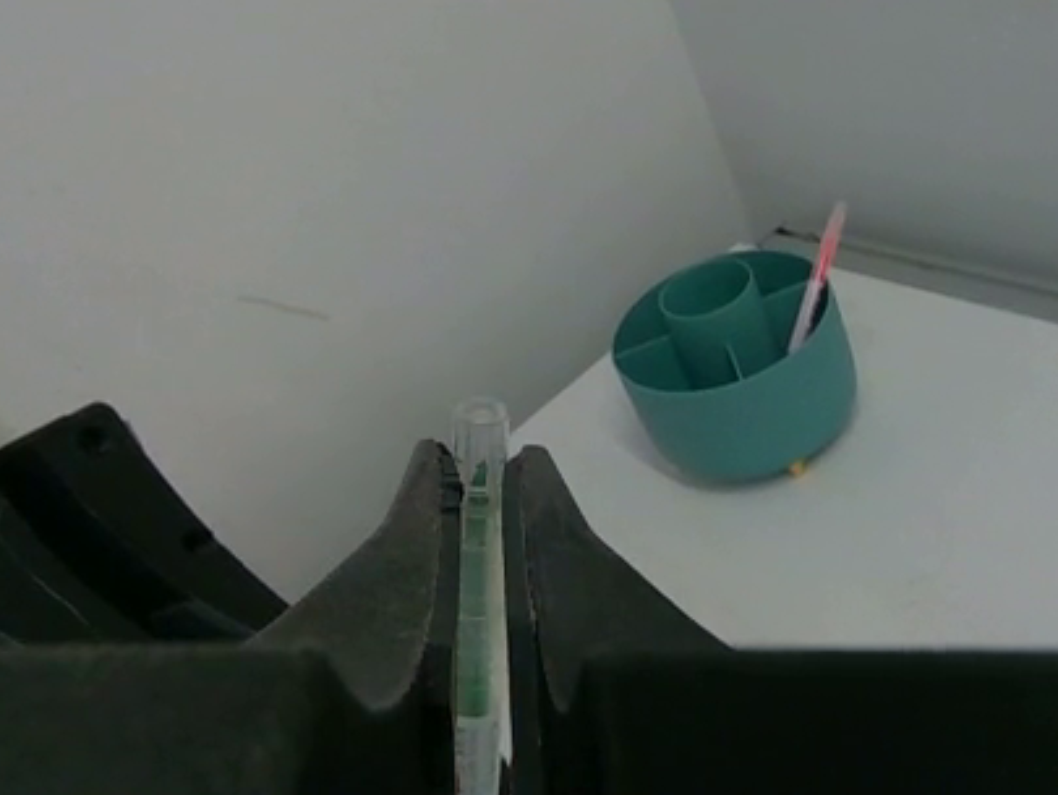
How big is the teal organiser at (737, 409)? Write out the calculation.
Real size ≈ 14.7 cm
Opposite edges: (695, 264), (788, 469)
Size in the image = √((788 − 695)² + (469 − 264)²) = 225 px
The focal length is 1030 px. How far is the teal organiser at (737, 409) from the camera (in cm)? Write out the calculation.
Distance from the camera = focal length × real size ÷ size in the image = 1030 × 14.7 ÷ 225 = 67.3 cm
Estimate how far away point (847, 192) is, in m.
0.878
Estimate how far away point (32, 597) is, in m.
0.190
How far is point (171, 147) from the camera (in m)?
0.729
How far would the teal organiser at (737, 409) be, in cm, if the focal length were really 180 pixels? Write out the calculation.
Distance from the camera = focal length × real size ÷ size in the image = 180 × 14.7 ÷ 225 = 11.8 cm
